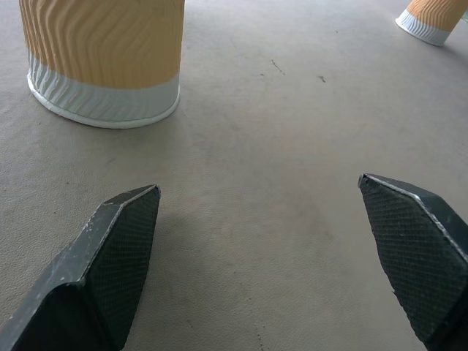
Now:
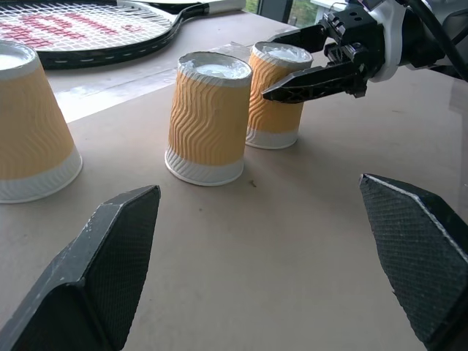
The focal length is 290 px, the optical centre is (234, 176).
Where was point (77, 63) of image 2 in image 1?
out of view
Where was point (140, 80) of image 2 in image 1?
out of view
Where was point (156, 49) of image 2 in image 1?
out of view
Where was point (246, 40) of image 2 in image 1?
out of view
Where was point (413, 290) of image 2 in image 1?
on the gripper
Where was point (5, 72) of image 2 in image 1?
out of view
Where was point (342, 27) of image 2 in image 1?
out of view
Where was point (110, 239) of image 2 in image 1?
on the gripper
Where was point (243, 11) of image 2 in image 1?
out of view
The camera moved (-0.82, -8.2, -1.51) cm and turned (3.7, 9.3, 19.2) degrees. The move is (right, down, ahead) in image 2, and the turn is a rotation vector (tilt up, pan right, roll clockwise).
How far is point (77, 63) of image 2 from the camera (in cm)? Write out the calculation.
In image 1: out of view, so can't triangulate
Estimated depth ≈ 34.9 cm
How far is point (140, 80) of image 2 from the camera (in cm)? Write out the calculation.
In image 1: out of view, so can't triangulate
Estimated depth ≈ 35.4 cm
